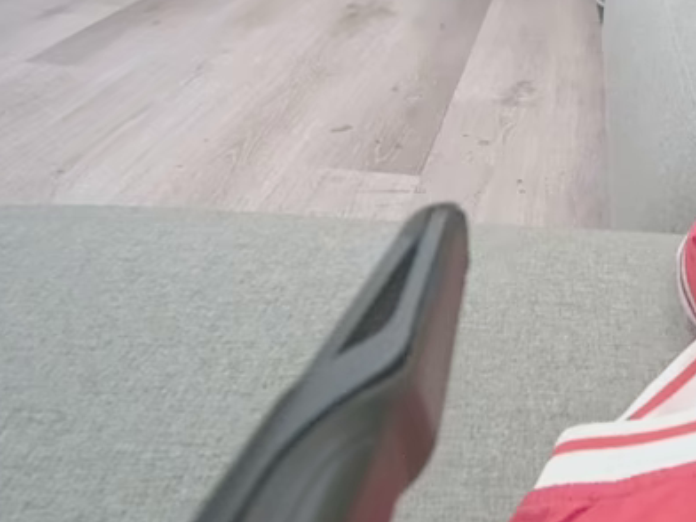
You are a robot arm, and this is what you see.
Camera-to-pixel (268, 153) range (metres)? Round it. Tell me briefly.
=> 1.3 metres from the camera.
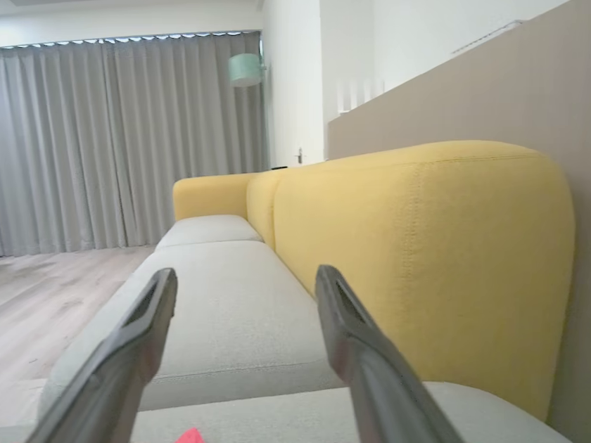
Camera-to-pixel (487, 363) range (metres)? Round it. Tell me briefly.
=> 0.6 metres from the camera.
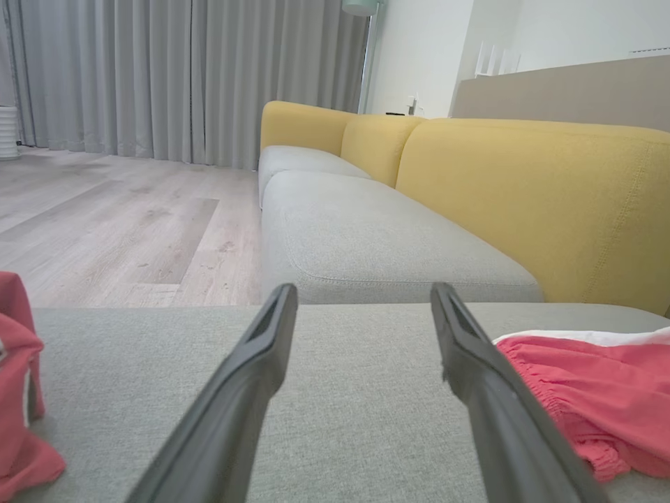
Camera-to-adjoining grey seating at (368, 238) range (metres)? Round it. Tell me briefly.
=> 0.7 metres from the camera.
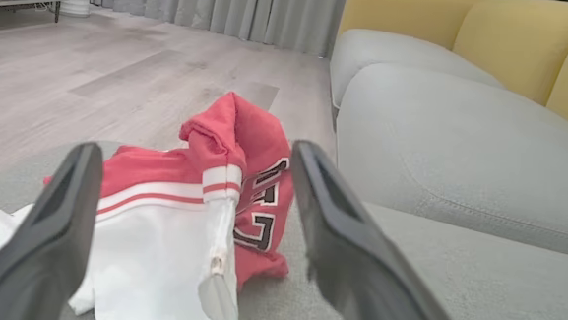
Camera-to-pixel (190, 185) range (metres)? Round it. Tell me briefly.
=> 0.3 metres from the camera.
